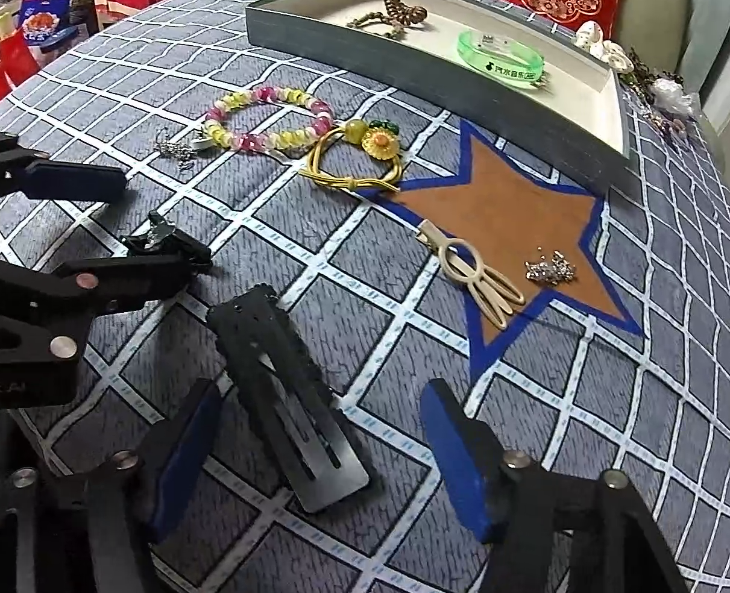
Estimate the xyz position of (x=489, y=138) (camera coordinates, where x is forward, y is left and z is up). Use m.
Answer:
(0.205, -0.079, 0.096)

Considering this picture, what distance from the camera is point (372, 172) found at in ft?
0.579

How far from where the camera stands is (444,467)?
0.092 m

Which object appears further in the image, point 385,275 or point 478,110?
point 478,110

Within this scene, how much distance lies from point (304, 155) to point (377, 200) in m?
0.045

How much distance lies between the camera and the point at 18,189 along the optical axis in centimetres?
10.3

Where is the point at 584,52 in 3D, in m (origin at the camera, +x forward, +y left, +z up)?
(0.269, -0.235, 0.244)

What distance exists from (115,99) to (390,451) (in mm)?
282

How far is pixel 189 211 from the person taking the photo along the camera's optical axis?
152mm

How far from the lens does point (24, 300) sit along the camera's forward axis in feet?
0.235

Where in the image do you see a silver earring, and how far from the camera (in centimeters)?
[550, 267], 16.1 centimeters

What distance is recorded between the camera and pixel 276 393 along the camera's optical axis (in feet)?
0.390

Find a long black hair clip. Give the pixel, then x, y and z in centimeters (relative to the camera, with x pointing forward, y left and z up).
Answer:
[290,400], at (11.8, 2.4, -3.5)

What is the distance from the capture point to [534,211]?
7.03 inches

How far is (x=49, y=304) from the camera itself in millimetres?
76

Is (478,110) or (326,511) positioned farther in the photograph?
(478,110)

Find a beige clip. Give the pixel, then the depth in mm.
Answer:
(474,273), 151 mm

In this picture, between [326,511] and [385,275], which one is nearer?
[326,511]

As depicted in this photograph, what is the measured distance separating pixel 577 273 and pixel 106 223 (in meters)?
0.232

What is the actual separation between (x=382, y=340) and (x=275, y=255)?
0.055 m
